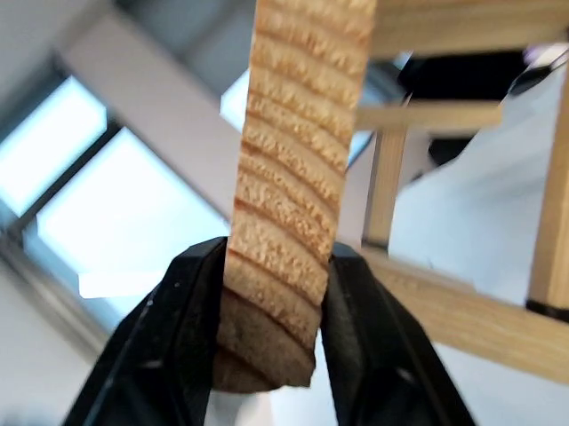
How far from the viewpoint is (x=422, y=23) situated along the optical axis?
11.0 centimetres

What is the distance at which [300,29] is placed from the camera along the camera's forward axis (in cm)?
7.9

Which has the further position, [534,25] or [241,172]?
[534,25]

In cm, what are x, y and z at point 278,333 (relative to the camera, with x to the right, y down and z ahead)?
(0.0, 2.8, 7.2)

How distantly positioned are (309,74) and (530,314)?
12.5 cm

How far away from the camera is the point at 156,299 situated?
0.198 feet

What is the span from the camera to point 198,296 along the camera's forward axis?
0.063m

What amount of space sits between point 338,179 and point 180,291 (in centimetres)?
5.1

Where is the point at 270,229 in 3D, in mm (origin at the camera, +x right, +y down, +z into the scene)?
(-2, 0, 75)

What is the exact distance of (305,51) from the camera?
0.080m

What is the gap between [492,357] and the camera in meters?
0.105

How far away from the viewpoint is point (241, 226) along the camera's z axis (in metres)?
0.076

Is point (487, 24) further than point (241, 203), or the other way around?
point (487, 24)

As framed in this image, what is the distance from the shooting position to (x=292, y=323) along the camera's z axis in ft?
0.235

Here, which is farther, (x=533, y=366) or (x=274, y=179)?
(x=533, y=366)

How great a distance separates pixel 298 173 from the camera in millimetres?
77

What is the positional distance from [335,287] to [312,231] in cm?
1.7

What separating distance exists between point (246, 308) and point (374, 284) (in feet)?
0.111

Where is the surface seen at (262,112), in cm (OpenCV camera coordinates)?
(-0.4, -3.5, 8.0)

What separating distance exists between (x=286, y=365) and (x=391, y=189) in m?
0.155

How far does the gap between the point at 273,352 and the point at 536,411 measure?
0.226 meters
